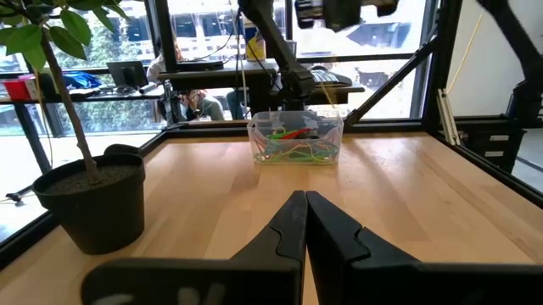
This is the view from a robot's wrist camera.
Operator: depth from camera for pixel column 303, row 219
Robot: 0.078 m
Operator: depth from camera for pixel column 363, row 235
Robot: 0.069 m
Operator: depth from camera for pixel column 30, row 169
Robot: 2.850 m
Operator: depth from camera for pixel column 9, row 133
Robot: 3.447 m
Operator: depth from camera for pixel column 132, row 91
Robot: 2.097 m
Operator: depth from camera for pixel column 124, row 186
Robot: 0.326 m
